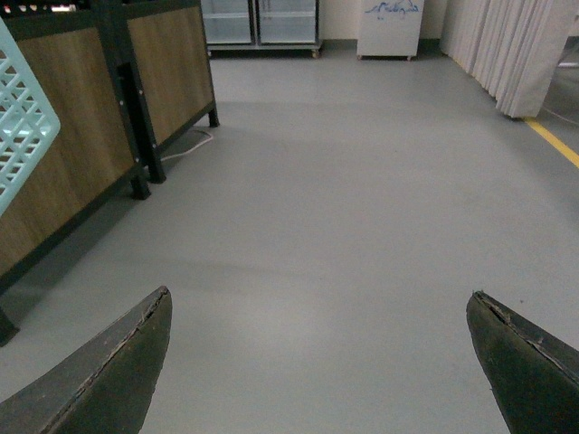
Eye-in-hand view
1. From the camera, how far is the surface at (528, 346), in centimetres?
7.6 centimetres
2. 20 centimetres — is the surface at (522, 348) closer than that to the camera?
Yes
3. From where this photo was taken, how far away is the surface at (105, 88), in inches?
42.1 inches
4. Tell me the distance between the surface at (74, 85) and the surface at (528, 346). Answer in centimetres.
115.1 centimetres
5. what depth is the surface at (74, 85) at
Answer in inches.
37.7 inches
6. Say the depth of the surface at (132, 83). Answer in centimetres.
117.6 centimetres
